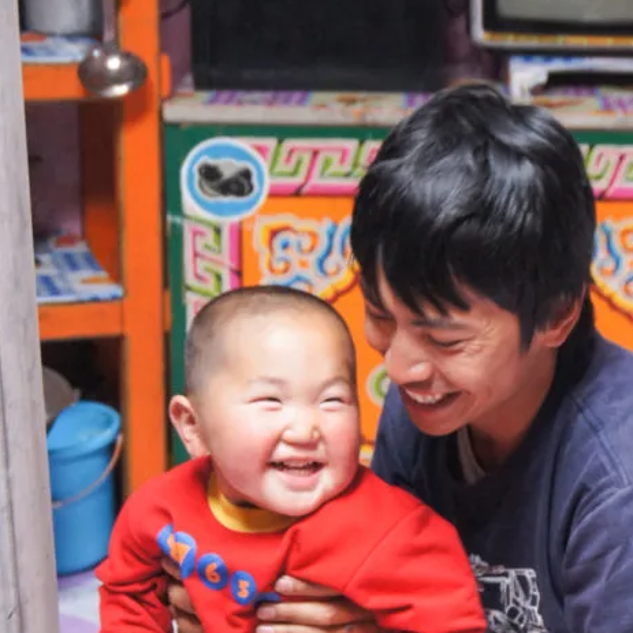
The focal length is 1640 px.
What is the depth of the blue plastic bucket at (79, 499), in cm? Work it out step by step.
Endpoints: (83, 401), (83, 572)
Real size ≈ 28.8 cm
Size in the image = 572 - 401 = 171 px
Depth = focal length × real size / size in the image = 1640 × 28.8 / 171 = 276.2 cm
